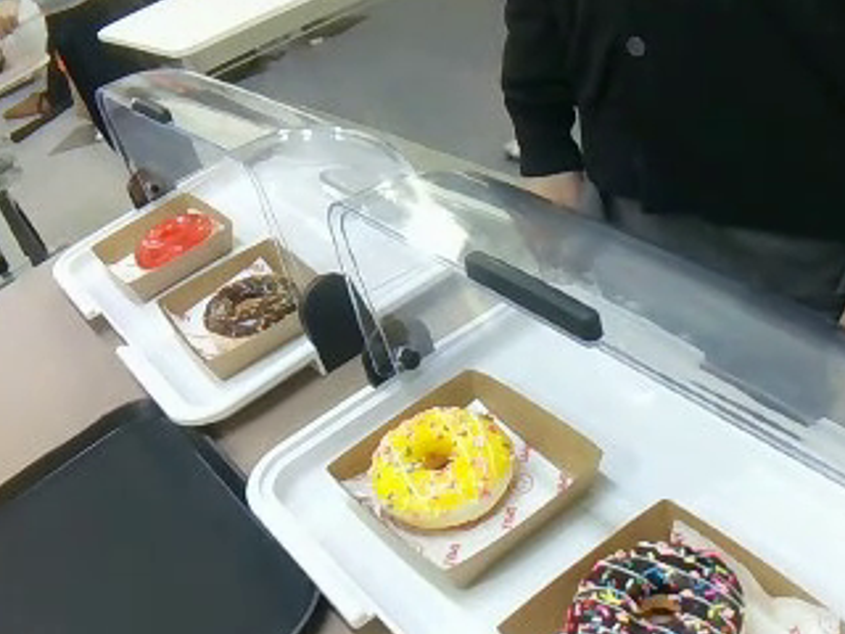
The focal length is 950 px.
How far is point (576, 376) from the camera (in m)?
0.693
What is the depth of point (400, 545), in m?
0.604
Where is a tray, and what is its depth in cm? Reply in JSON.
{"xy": [109, 593], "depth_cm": 64.3}
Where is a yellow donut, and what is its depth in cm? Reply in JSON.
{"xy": [444, 460], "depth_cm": 62.4}
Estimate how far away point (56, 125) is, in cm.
408.8
